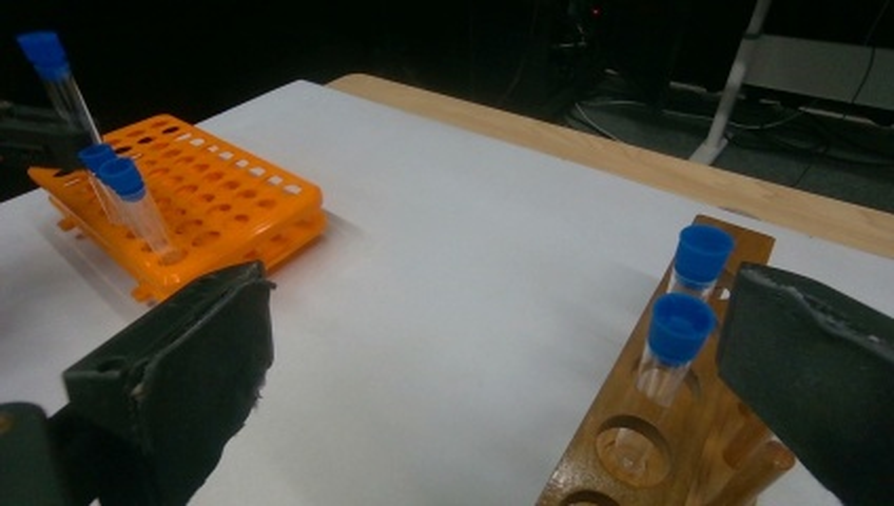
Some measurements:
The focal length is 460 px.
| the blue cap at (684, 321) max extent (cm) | 2.1 |
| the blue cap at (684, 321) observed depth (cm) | 13.3 |
